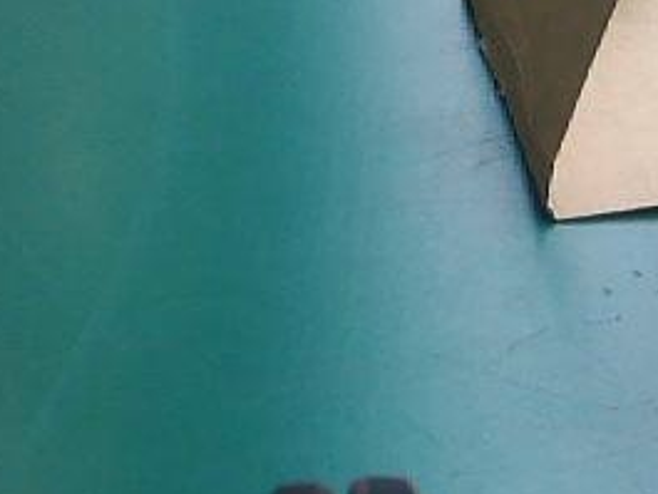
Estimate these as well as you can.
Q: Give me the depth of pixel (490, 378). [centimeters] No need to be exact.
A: about 37 cm
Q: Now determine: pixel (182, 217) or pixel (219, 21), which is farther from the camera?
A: pixel (219, 21)
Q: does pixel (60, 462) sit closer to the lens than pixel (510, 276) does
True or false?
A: true
